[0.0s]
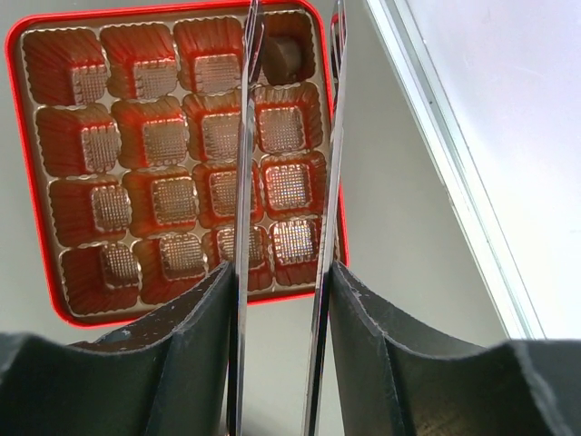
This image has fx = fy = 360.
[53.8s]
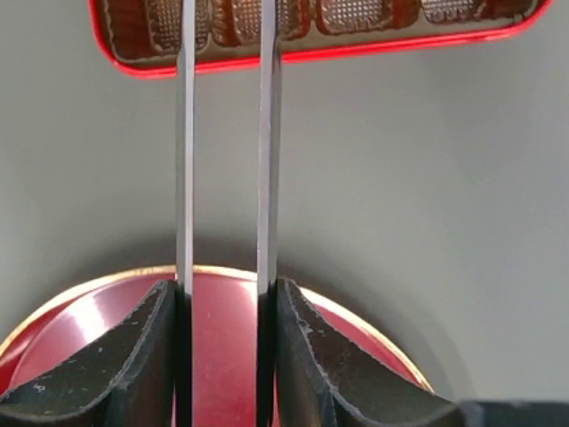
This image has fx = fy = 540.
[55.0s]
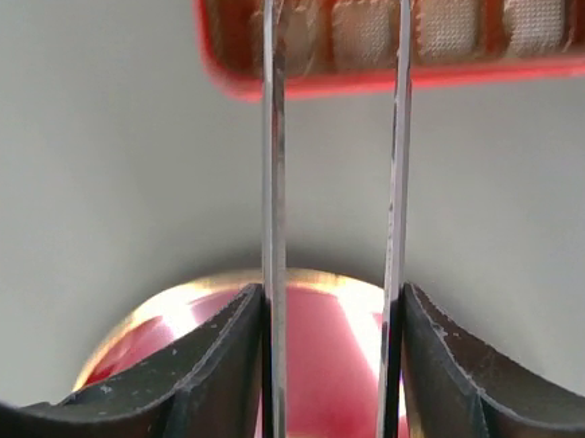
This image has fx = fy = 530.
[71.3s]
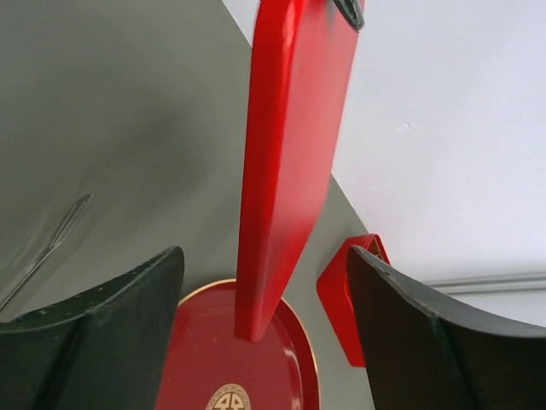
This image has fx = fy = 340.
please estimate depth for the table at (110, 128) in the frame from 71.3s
about 339 mm
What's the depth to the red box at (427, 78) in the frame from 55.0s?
about 217 mm
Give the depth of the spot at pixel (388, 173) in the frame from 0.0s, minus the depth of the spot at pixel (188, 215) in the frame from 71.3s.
-104 mm
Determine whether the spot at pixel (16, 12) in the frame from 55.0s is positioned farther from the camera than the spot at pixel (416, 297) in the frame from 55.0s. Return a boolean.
true
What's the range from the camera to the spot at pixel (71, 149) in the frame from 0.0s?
about 238 mm
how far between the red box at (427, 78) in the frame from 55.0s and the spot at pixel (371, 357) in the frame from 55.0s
about 169 mm
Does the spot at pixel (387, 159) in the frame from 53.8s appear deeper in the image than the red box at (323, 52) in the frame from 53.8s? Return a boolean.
true
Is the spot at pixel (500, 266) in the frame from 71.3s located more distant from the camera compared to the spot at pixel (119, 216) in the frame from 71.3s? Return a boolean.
true
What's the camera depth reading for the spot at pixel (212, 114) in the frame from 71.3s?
about 459 mm
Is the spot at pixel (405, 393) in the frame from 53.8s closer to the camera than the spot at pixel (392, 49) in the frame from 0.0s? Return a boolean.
true
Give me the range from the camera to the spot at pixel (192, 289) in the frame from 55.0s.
about 305 mm
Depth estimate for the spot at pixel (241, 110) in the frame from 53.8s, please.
about 279 mm
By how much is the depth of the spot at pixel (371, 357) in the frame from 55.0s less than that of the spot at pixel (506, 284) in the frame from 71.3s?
398 mm
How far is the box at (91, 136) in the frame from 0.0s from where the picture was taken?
about 253 mm
